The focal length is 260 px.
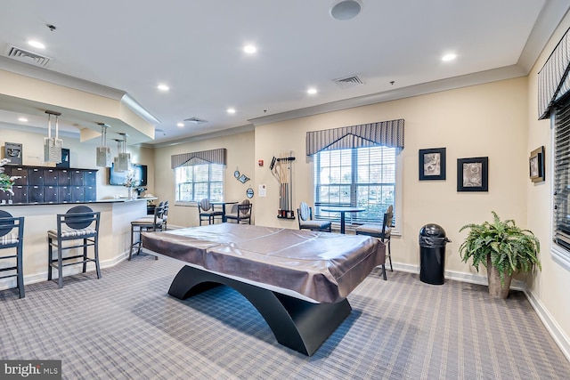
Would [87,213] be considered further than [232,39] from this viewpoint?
Yes

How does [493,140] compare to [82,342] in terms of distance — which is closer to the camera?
[82,342]

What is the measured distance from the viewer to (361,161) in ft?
15.3

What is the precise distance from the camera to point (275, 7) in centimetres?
229

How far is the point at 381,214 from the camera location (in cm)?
446

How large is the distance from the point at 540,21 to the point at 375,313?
10.6ft

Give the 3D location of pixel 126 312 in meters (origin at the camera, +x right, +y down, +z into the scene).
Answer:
(-1.69, 1.30, 2.75)

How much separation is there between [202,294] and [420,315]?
251cm

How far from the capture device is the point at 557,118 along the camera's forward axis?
243 cm

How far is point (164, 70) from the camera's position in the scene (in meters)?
3.50

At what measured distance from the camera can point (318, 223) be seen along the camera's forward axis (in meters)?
4.36

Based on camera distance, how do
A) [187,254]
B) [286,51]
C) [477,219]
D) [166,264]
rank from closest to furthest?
1. [187,254]
2. [286,51]
3. [477,219]
4. [166,264]

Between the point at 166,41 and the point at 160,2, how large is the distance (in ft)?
2.12

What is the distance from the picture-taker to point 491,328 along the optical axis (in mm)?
2441

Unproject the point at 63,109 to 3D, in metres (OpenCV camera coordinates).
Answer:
(-3.24, -1.17, 3.80)

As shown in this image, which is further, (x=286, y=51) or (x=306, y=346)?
(x=286, y=51)

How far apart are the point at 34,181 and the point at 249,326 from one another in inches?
272

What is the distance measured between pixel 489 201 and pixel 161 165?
8.88 metres

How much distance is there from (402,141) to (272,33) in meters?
2.59

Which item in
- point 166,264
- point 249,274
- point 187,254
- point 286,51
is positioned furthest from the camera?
point 166,264

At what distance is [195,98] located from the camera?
4.58 meters

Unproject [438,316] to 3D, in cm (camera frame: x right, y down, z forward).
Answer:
(159, 131, 269)

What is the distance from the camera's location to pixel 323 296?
64.9 inches
